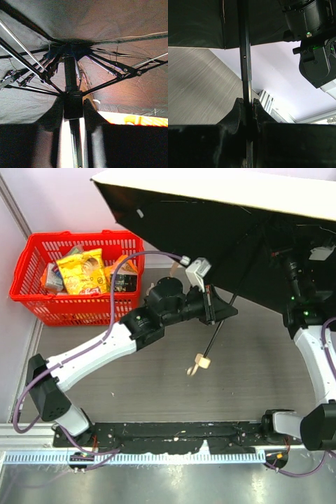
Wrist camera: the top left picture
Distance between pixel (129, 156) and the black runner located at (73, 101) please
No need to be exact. 4 in.
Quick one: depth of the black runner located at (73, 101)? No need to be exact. 5 in.
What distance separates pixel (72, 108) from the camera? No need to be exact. 5 in.
